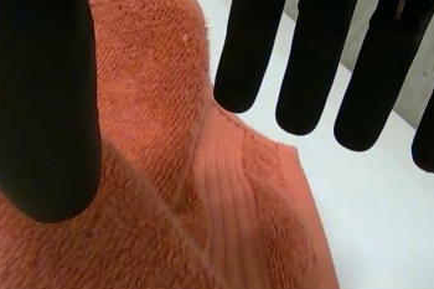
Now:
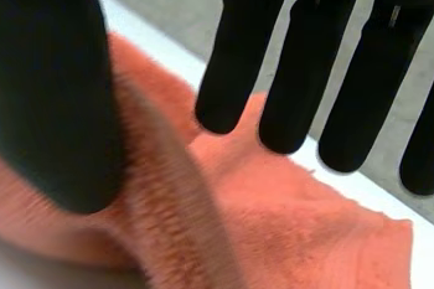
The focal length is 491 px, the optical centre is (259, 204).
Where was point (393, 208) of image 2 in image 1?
hidden
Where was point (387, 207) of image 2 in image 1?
hidden
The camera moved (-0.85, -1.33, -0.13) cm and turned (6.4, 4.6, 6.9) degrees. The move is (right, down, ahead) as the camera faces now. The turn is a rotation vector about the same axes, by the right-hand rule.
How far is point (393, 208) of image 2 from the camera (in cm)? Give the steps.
Match in image 1: hidden, so can't triangulate
Estimated depth ≈ 55.7 cm
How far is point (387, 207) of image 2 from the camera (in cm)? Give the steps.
Match in image 1: hidden, so can't triangulate
Estimated depth ≈ 55.1 cm
